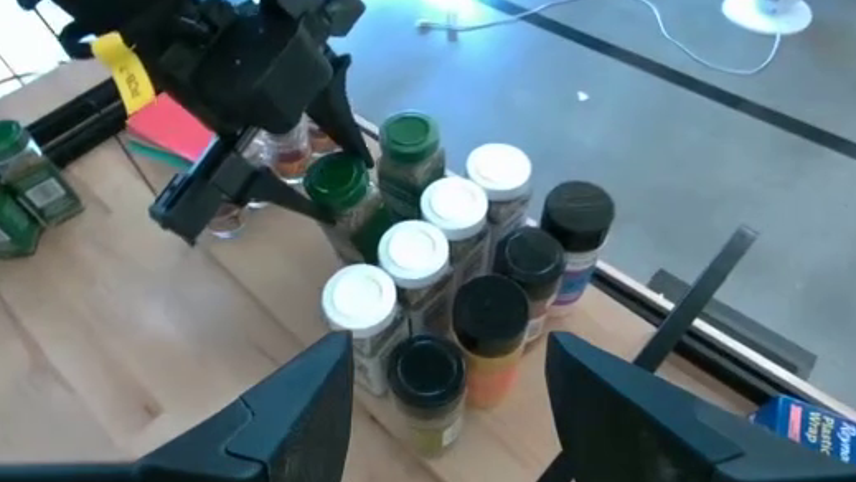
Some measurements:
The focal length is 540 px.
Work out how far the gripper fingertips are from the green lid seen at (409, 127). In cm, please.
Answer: 31.0 cm.
